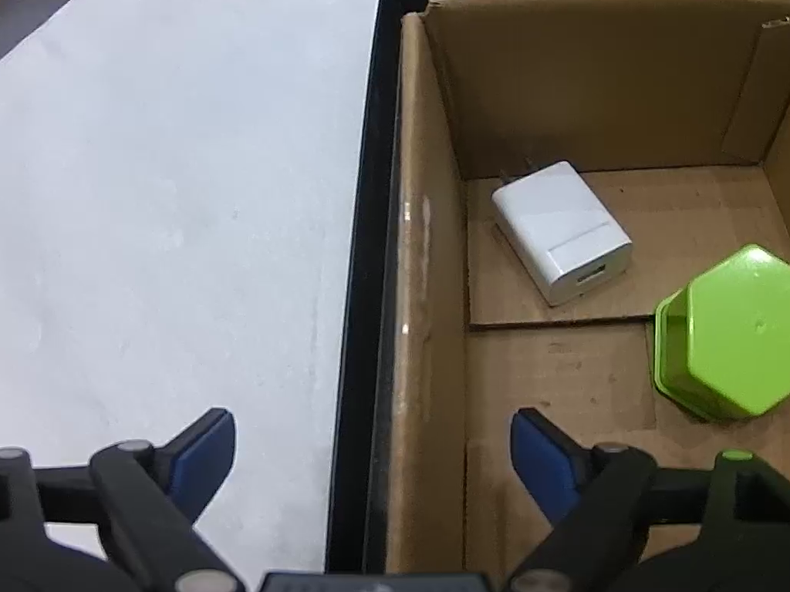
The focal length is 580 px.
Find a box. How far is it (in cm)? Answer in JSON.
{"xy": [778, 142], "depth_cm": 18.7}
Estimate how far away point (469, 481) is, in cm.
18.9
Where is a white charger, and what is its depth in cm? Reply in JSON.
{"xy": [572, 246], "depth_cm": 19.1}
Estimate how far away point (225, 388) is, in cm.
24.6
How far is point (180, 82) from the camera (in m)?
0.358
